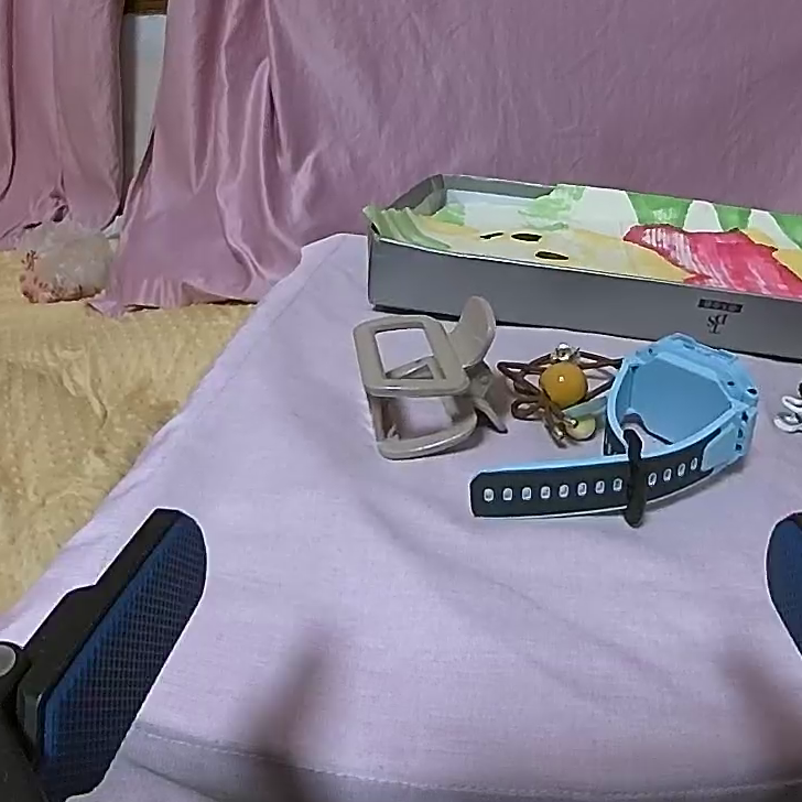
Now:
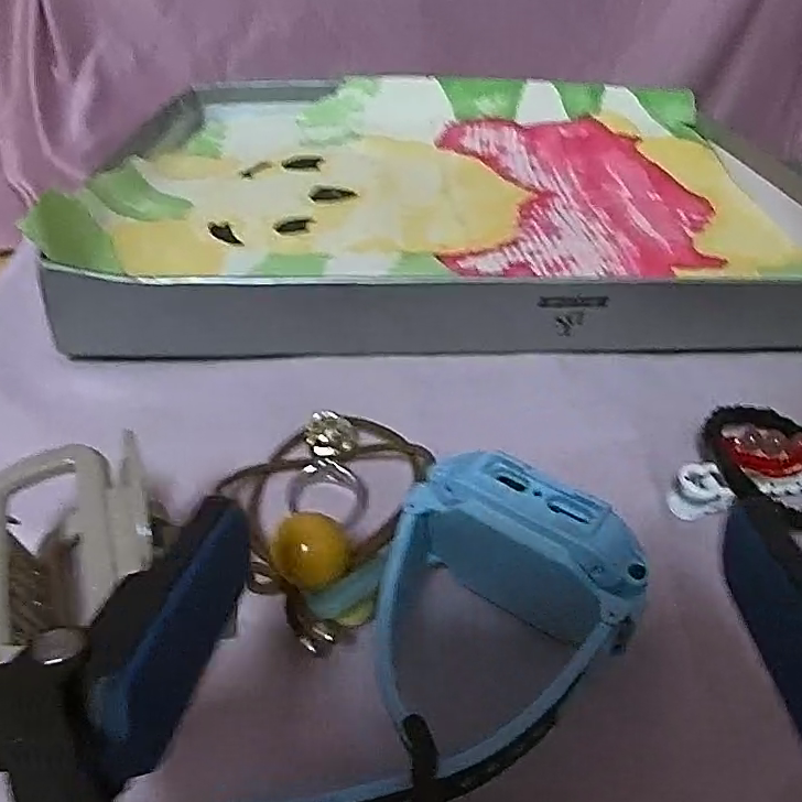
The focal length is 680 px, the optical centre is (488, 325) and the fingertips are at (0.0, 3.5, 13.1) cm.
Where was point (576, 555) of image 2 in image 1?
[720, 375]
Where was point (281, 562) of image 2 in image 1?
[546, 389]
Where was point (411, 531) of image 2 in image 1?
[625, 374]
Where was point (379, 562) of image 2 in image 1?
[601, 396]
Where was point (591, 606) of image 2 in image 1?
[726, 410]
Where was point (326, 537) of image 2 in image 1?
[575, 376]
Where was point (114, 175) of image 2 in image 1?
[398, 214]
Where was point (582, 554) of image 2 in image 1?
[723, 375]
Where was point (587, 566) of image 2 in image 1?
[725, 382]
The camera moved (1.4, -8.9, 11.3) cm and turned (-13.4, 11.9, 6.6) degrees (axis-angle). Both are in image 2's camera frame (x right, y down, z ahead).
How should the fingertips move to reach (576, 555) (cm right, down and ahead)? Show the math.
In image 1: (720, 375)
Lens distortion: small
Corrected for the turn = (720, 375) rotated by (13.4, -11.9, -6.6) degrees = (568, 198)
Shift in y = 198 − 555 = -357 px
Pixels from centre = 198 − 325 = -127 px
Depth = (focal length × move down − pixels from centre × move ahead) / shift = (680 × (-8.9) − (-127) × 11.3) / (-357) = (-6052 − (-1435.1)) / (-357) = -4616.9 / (-357) = 12.9 cm
Right of the camera ≈ 1.8 cm
Down from the camera ≈ 4.6 cm
Offset = (right, down, depth) − fingertips = (1.8, 4.6, 12.9) − (0.0, 3.5, 13.1) = (1.8, 1.1, -0.2) cm
Between the fingers? yes
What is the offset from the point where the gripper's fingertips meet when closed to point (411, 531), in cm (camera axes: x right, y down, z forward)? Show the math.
In image 1: (625, 374)
Lens distortion: small
Corrected for the turn = (625, 374) rotated by (13.4, -11.9, -6.6) degrees = (478, 206)
Shift in y = 206 − 531 = -325 px
Pixels from centre = 206 − 325 = -119 px
Depth = (focal length × move down − pixels from centre × move ahead) / shift = (680 × (-8.9) − (-119) × 11.3) / (-325) = (-6052 − (-1344.7)) / (-325) = -4707.3 / (-325) = 14.5 cm
Right of the camera ≈ -1.7 cm
Down from the camera ≈ 4.6 cm
Offset = (right, down, depth) − fingertips = (-1.7, 4.6, 14.5) − (0.0, 3.5, 13.1) = (-1.7, 1.1, 1.4) cm
Between the fingers? maybe
